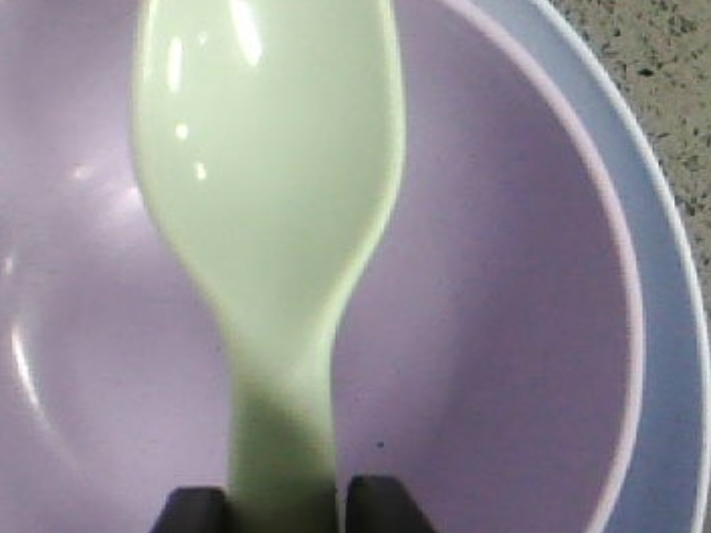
How distant is the spot at 360,358 from the spot at 178,150 (centimeters)? Return JSON.
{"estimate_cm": 10}
Could you estimate how much farther the spot at 683,23 is from the camera than the spot at 178,150 (centimeters)? Return JSON.
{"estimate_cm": 13}
For this image, determine the depth of the spot at 404,433. In centimeters, please. Return JSON.
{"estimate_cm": 20}
Work out whether the spot at 360,358 or the spot at 374,43 is the more distant one. Return JSON.
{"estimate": "spot at 360,358"}
depth of the spot at 279,188
In centimeters, please. Return JSON.
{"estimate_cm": 12}
